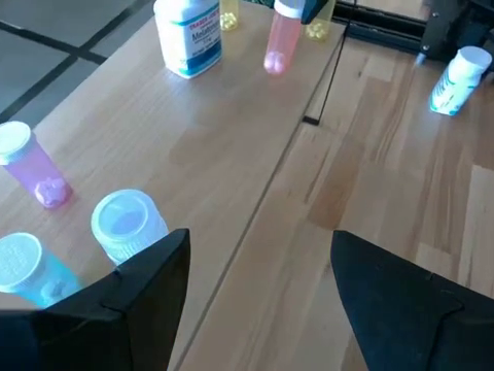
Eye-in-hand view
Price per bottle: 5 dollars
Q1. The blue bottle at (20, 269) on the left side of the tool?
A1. yes

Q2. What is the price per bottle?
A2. 5 dollars

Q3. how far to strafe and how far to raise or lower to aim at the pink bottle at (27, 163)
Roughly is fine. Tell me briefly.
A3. The move is 133 mm left and 3 mm up.

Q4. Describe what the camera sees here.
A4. Several small capped bottles, some see-through and tinted, and white bottles with blue labels stand on a wood-look surface. Two black gripper fingers reach in from the bottom of the view, and more dark equipment is visible at the top right.

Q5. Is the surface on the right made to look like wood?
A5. Yes, it has a wood-grain look.

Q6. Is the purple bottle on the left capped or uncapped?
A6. The purple bottle has a white cap on.

